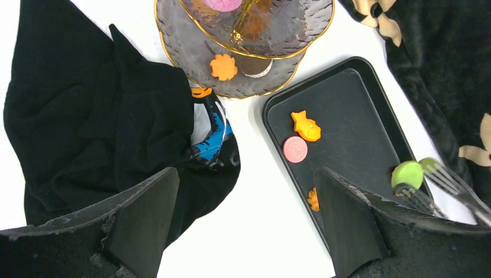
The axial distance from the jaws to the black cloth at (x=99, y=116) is 142 mm.
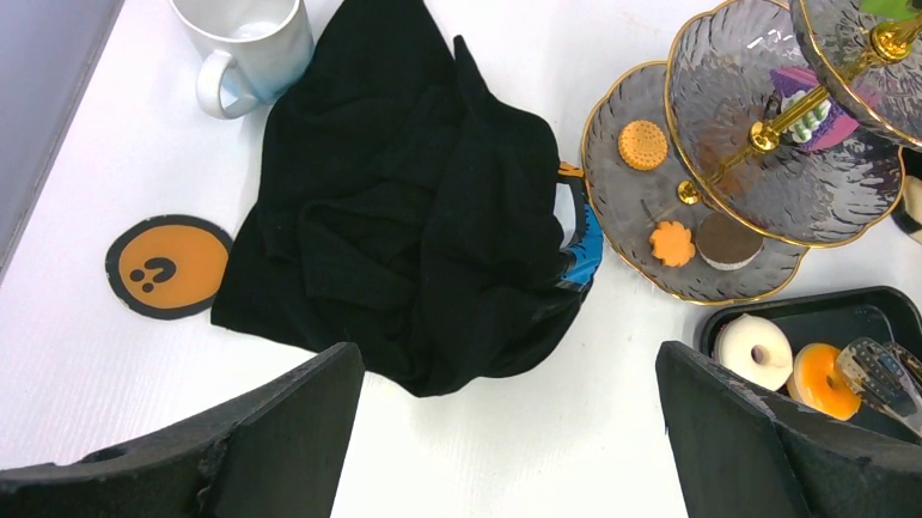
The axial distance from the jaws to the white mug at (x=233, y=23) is 332 mm.
